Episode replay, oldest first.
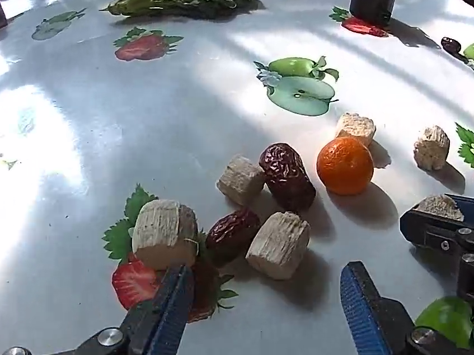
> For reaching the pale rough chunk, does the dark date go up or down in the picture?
Down
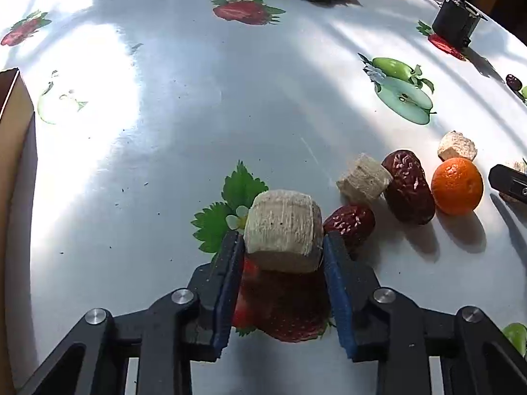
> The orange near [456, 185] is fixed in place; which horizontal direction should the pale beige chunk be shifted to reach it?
Right
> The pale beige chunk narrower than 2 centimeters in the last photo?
No
